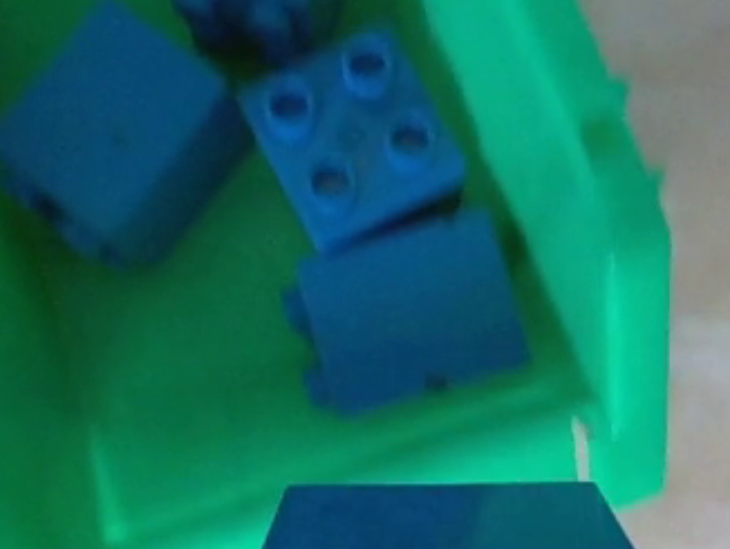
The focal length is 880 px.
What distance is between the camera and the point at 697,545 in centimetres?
18.7

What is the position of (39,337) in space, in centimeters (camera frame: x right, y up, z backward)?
(-6.6, -1.3, -18.3)

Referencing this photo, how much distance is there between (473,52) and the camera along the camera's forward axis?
155 mm

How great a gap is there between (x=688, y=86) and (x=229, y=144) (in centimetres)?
10.6

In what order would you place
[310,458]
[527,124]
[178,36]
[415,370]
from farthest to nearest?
[178,36], [310,458], [415,370], [527,124]

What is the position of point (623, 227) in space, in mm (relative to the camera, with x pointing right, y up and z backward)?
(36, 6, -121)

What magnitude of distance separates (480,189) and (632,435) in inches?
2.30

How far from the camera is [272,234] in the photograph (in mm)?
202

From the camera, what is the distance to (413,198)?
0.545 ft

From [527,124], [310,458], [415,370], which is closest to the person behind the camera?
[527,124]

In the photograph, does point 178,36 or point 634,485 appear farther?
point 178,36

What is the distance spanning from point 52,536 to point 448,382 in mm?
75

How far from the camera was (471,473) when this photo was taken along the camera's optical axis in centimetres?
15.0

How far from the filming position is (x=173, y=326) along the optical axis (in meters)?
0.199

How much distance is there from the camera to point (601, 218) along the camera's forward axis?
0.403 ft

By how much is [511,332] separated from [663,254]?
4.6 cm

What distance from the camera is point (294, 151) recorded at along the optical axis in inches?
6.53

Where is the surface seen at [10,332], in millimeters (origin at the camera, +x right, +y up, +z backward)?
(-67, -11, -169)

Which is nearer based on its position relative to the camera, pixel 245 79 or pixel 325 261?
pixel 325 261

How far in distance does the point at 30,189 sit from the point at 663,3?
0.484 ft

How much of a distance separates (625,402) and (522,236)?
0.134 ft

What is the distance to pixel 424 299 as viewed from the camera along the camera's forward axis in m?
0.165

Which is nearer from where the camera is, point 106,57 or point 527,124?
point 527,124
